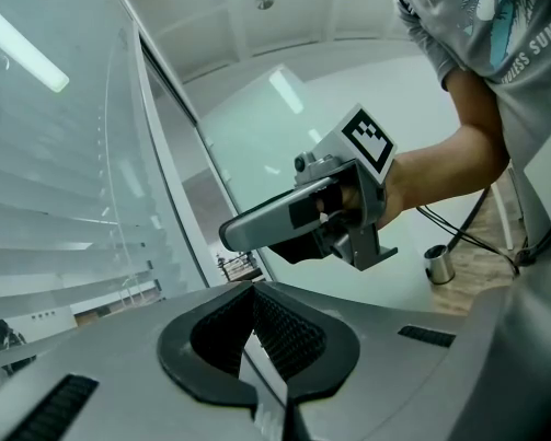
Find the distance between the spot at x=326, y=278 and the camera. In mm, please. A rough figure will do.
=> 1220
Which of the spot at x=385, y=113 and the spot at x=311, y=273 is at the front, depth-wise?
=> spot at x=311, y=273
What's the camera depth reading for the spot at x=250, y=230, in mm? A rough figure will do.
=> 148
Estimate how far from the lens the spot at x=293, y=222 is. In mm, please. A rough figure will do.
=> 149
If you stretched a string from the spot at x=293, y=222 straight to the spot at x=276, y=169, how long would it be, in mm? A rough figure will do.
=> 1022
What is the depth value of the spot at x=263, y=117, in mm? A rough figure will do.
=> 1086
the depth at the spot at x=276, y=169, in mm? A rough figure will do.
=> 1107
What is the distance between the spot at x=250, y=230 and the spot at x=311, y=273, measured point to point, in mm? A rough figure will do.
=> 1173
